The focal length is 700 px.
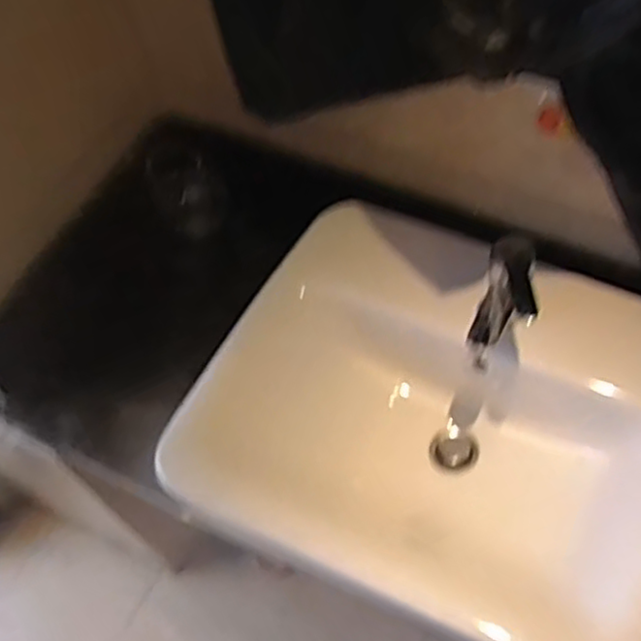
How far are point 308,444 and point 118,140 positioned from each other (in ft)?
1.688

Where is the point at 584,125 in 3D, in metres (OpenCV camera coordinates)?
(0.240, -0.165, 0.674)

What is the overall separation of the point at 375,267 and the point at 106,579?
1.131 meters

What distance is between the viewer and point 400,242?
900 millimetres

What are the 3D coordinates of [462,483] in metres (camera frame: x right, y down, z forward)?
(0.177, 0.206, 0.838)

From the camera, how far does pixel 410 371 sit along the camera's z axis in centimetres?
86.6

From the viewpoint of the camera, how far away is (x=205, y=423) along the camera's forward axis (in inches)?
30.67

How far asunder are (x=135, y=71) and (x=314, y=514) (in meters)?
0.643

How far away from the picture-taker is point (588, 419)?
0.773 meters

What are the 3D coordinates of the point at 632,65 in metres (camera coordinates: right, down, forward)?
(0.258, -0.198, 0.621)

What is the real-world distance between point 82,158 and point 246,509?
531 millimetres

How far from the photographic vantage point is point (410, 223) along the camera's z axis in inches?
36.39

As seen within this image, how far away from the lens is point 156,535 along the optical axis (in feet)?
4.881

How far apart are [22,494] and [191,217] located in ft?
3.202

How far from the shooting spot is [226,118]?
1142 mm

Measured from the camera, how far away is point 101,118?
1.029 meters

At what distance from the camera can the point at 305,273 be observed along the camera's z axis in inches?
34.27
